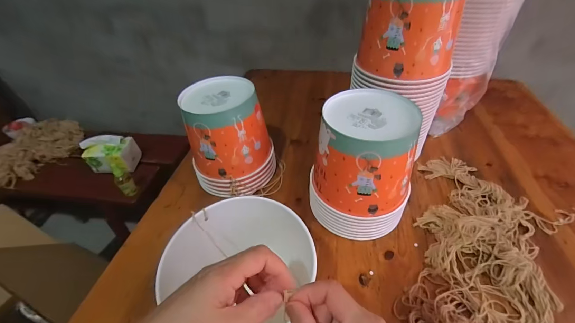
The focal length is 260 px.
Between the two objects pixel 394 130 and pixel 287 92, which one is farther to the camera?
pixel 287 92

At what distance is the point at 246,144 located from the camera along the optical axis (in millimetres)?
453

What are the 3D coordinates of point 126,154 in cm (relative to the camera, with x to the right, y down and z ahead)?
(-52.4, -2.3, 85.4)

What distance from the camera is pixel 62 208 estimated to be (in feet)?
3.749

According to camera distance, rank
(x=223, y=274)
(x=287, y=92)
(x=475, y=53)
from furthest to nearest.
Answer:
(x=287, y=92)
(x=475, y=53)
(x=223, y=274)

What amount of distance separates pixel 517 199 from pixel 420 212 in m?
0.167

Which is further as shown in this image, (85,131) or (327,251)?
(85,131)

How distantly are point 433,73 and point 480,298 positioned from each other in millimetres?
331

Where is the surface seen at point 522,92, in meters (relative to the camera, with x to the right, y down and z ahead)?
(0.641, -0.189, 0.716)

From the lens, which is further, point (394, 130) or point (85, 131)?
point (85, 131)

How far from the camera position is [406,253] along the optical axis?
406 millimetres

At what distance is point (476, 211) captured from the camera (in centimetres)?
43.7

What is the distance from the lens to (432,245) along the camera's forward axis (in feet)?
1.325

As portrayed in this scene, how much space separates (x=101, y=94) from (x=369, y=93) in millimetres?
1102

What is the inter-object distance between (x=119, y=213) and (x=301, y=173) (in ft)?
1.930

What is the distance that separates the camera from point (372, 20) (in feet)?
1.338

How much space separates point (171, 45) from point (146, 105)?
0.273 m

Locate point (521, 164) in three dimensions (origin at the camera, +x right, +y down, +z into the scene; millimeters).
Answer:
(468, 5, 525)

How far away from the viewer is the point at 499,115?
0.662m

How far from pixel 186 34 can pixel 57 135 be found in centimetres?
63.0

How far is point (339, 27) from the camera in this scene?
80.4 centimetres

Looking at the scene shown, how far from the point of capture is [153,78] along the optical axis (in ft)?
3.320

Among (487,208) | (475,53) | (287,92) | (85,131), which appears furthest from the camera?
(85,131)
